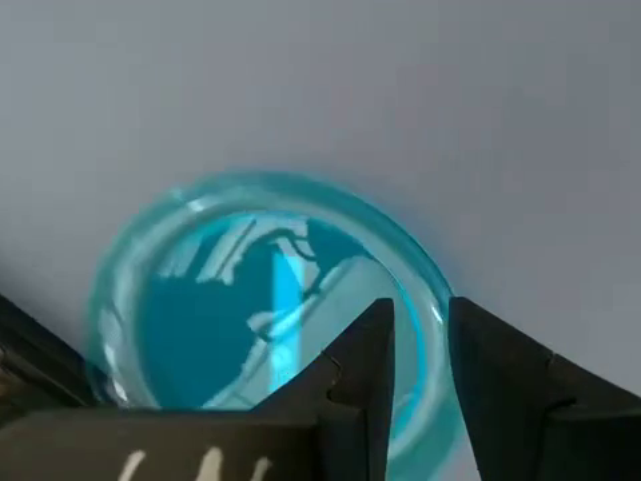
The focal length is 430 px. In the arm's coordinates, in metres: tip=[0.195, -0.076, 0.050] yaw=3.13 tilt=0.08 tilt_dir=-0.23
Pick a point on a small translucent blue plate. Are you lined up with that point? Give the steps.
Small translucent blue plate: at (250, 265)
Where the gripper would land: (417, 242)
Gap right in the picture ≈ -0.068 m
Gap up in the picture ≈ -0.013 m
Picture right, in the arm's axes = (cos(yaw), sin(yaw)) = (cos(3.13), sin(3.13)) = (-1.000, 0.012)
Picture up, in the arm's axes = (-sin(yaw), cos(yaw)) = (-0.012, -1.000)
Move = gap right * picture right + gap up * picture up = -0.068 * (-1.000, 0.012) + (-0.013) * (-0.012, -1.000) = (0.068, 0.012) m
New position = tip + move = (0.195, -0.076) + (0.068, 0.012) = (0.263, -0.064) m
Distance to move = sqrt(0.068^2 + 0.012^2) = 0.069 m
Lined up (within 0.02 m)? 0.069 >= 0.02, so no
